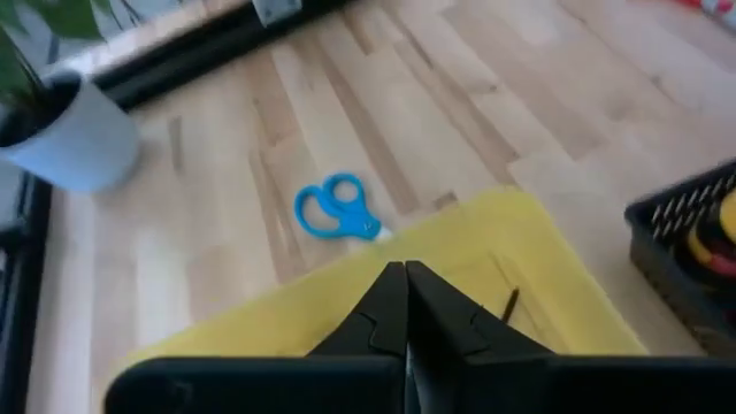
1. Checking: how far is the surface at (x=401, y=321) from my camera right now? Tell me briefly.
Somewhere near 0.070 metres.
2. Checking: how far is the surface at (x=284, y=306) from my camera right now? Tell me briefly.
Somewhere near 0.258 metres.
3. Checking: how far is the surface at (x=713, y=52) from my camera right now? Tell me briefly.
Somewhere near 0.282 metres.
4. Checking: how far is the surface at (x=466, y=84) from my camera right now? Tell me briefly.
Somewhere near 0.326 metres.
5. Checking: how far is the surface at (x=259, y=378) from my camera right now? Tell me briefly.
Somewhere near 0.035 metres.
